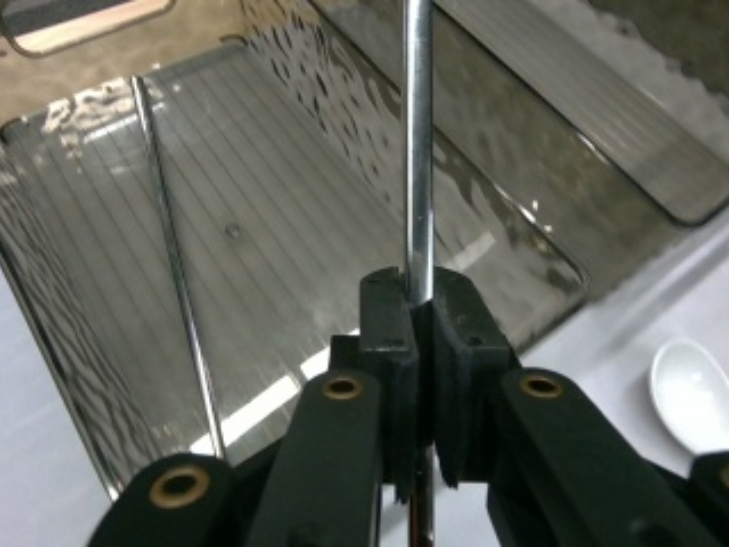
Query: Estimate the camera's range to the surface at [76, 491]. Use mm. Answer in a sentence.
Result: Looking through the camera, the surface at [76, 491] is about 190 millimeters away.
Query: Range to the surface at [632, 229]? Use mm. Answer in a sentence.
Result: Relative to the camera, the surface at [632, 229] sits at a depth of 193 millimeters.
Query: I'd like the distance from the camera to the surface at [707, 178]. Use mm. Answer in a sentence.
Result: From the viewpoint of this photo, the surface at [707, 178] is 289 millimeters away.
